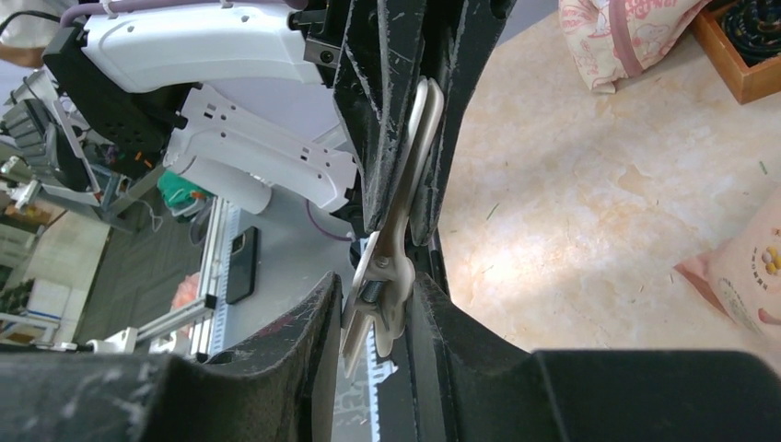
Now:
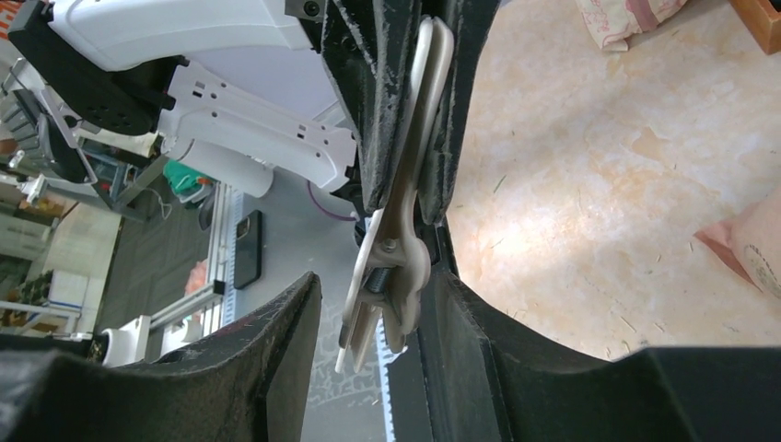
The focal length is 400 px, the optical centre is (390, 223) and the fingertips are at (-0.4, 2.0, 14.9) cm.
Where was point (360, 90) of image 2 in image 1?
[365, 129]
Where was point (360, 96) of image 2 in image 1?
[364, 134]
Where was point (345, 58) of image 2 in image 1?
[353, 100]
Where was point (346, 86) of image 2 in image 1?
[353, 124]
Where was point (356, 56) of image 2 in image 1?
[363, 99]
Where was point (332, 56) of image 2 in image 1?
[341, 98]
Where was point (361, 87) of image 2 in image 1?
[365, 127]
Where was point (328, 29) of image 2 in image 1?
[340, 75]
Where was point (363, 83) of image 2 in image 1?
[367, 123]
